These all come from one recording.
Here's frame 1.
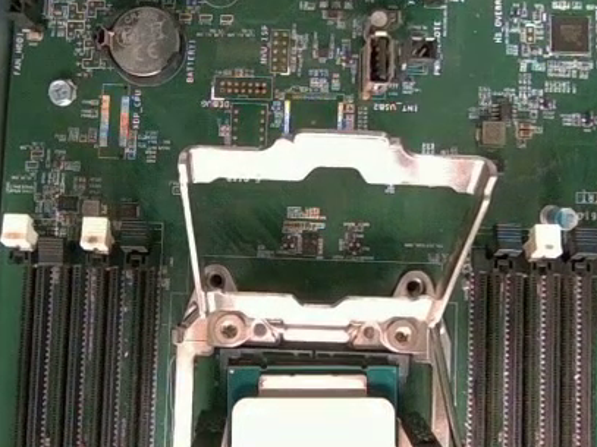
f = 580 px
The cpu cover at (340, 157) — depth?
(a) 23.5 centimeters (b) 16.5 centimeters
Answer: (b) 16.5 centimeters
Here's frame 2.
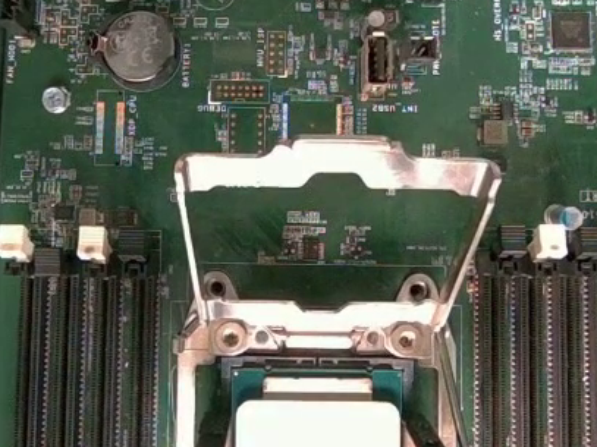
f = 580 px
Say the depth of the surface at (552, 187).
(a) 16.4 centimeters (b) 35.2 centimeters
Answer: (a) 16.4 centimeters
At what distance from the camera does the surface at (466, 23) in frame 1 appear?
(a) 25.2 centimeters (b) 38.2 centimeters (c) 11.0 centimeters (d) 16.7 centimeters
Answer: (d) 16.7 centimeters
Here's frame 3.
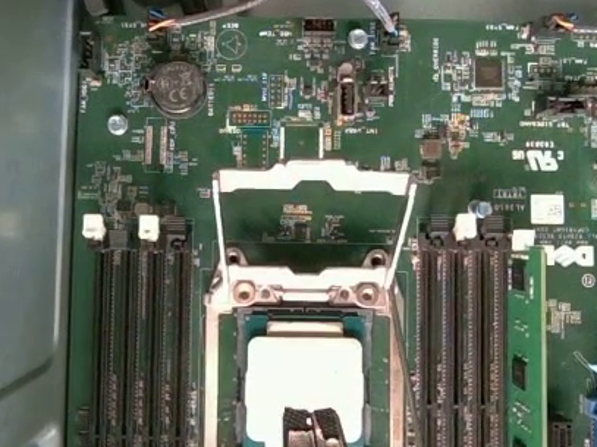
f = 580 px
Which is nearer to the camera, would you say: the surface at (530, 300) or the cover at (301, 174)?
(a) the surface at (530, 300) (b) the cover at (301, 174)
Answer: (b) the cover at (301, 174)
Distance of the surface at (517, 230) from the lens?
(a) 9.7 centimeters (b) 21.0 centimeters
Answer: (b) 21.0 centimeters
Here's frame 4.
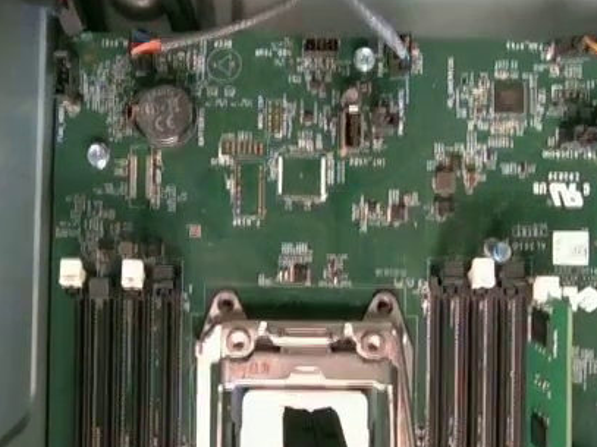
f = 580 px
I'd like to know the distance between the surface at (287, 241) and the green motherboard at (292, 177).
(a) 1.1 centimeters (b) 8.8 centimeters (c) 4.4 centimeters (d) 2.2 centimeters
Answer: (d) 2.2 centimeters
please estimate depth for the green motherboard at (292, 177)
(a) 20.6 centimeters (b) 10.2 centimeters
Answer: (a) 20.6 centimeters
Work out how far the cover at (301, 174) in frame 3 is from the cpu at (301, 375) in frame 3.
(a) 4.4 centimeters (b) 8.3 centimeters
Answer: (b) 8.3 centimeters
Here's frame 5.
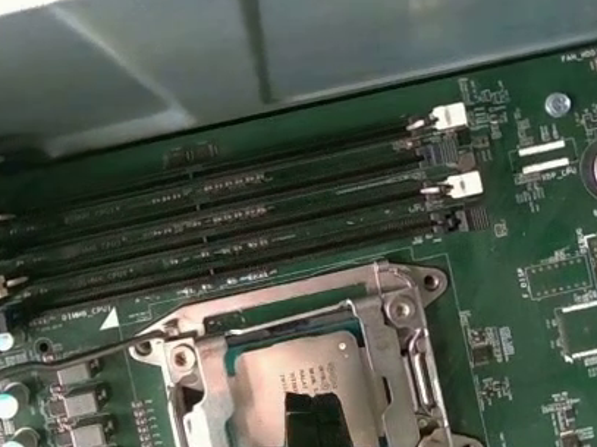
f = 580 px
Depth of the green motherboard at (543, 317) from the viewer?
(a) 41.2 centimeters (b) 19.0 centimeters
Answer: (b) 19.0 centimeters
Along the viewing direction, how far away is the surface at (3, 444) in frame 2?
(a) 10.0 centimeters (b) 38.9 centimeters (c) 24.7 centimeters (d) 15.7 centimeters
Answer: (d) 15.7 centimeters
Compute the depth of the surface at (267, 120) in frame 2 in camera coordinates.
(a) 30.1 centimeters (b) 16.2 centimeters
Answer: (b) 16.2 centimeters
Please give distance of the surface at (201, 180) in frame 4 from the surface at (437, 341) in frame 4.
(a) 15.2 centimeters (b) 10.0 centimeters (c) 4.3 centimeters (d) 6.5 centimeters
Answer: (b) 10.0 centimeters
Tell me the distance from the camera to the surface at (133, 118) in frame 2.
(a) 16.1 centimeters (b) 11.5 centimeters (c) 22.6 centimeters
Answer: (a) 16.1 centimeters
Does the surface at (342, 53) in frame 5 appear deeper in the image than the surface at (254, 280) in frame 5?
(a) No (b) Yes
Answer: (a) No
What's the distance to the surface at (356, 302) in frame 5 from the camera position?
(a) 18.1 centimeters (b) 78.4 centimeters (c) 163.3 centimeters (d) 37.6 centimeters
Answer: (a) 18.1 centimeters
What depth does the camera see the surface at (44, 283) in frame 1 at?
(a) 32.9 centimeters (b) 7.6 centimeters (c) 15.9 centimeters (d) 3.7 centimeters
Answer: (c) 15.9 centimeters
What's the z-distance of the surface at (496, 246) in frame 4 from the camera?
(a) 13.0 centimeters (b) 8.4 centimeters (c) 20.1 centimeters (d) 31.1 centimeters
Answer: (c) 20.1 centimeters
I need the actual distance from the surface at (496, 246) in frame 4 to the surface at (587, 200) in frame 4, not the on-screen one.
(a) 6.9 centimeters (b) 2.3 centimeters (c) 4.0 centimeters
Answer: (c) 4.0 centimeters
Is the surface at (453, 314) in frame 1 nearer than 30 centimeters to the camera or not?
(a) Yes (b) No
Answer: (a) Yes
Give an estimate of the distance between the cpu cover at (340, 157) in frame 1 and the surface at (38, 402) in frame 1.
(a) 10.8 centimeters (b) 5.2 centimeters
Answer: (a) 10.8 centimeters
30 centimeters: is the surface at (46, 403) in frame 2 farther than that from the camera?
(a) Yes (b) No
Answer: (b) No
